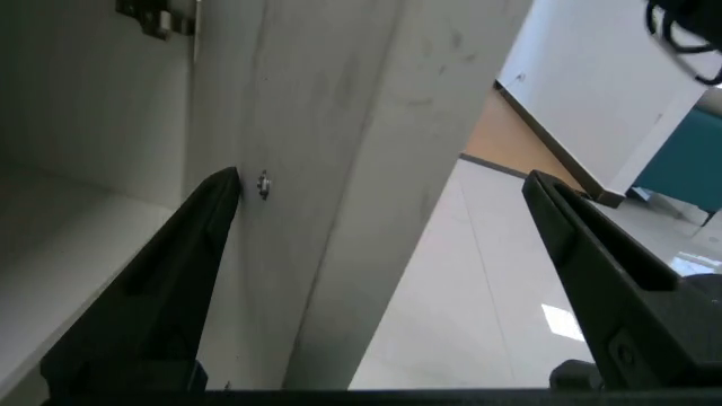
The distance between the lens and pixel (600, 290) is 8.7cm.
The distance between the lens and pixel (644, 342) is 7.4cm.
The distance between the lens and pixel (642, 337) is 7.4cm.
